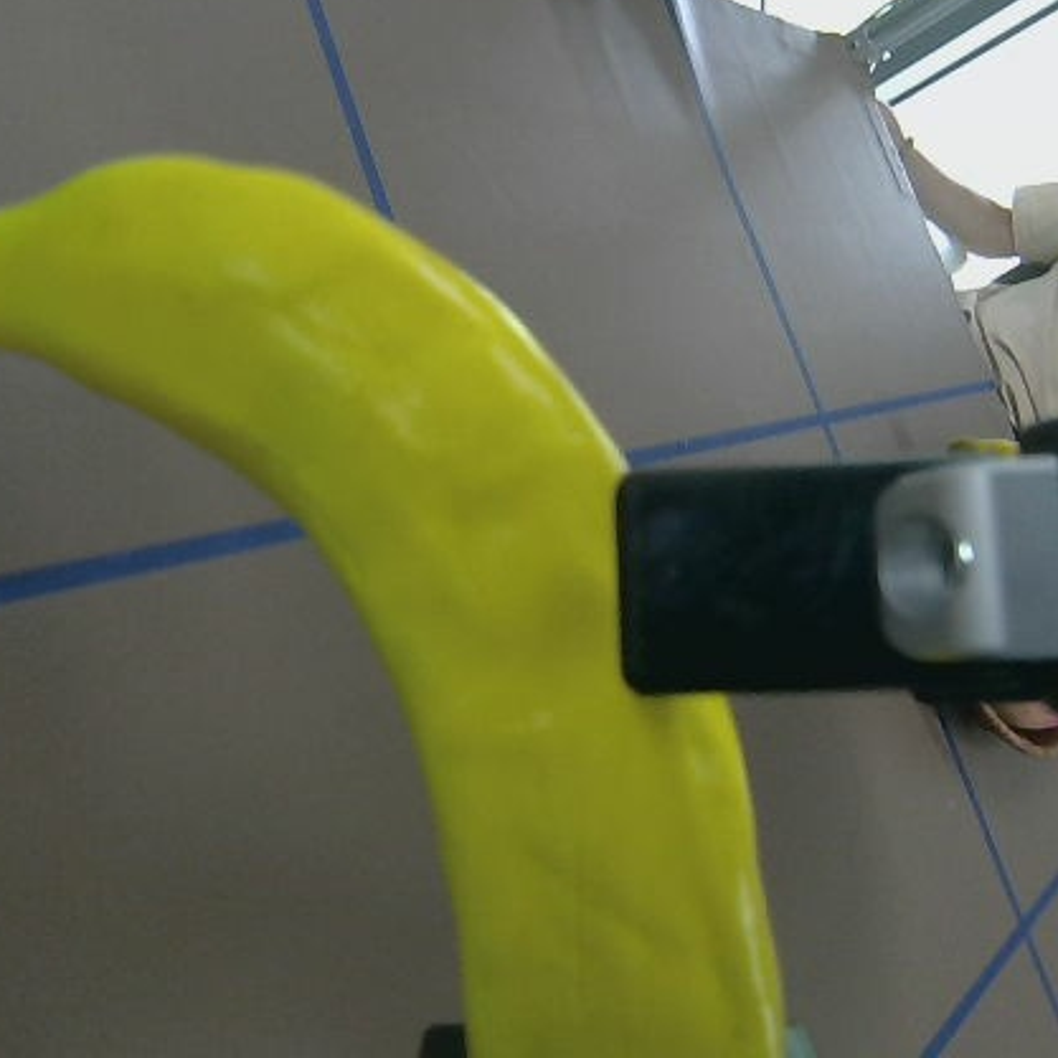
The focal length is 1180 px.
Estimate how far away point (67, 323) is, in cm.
14.1
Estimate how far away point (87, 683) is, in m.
0.420
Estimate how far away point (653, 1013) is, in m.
0.126
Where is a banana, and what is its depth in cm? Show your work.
Location: (237, 303)
Edges: (46, 195), (780, 999)
Apparent size = sqrt((780 - 46)^2 + (999 - 195)^2) = 1089 px
Actual size: about 12.7 cm
Depth = focal length * actual size / apparent size = 1180 * 12.7 / 1089 = 13.8 cm
